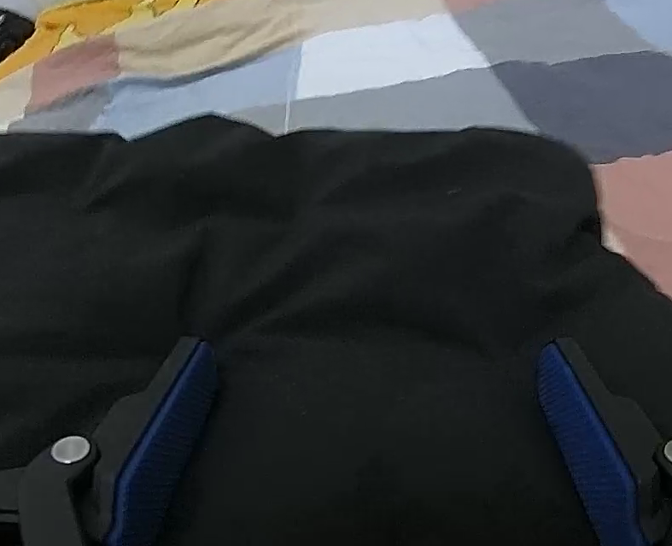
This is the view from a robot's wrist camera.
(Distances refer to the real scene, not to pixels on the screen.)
A straight line from the spot at pixel (69,70) to the spot at pixel (124,61) would be 108 mm long.
The vector from the spot at pixel (67,44) to the spot at pixel (320,38) has a length of 449 mm.
The spot at pixel (642,37) lies at a distance from the spot at pixel (589,411) of about 491 mm.
The spot at pixel (67,44) sits 711 mm from the camera.
For the spot at pixel (69,70) versus the spot at pixel (589,411), closer to the camera is the spot at pixel (589,411).
From the lens, the spot at pixel (320,38) is about 577 mm away.
The estimated depth of the spot at pixel (124,61) from the camera is 631 mm.
The depth of the spot at pixel (642,37) is 418 mm.
